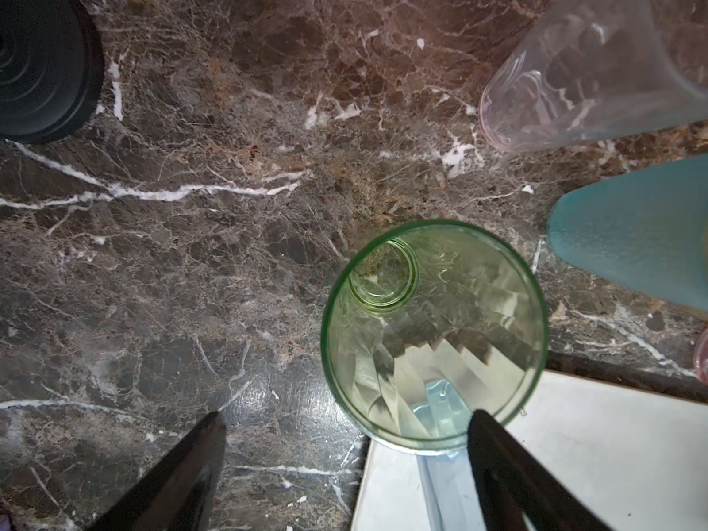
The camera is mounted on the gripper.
### how far do my fingers have to go to hit the black round-based stand seen at (14, 54), each way
Tell me briefly.
Looks like 22.5 centimeters left, 11.3 centimeters up and 17.7 centimeters forward.

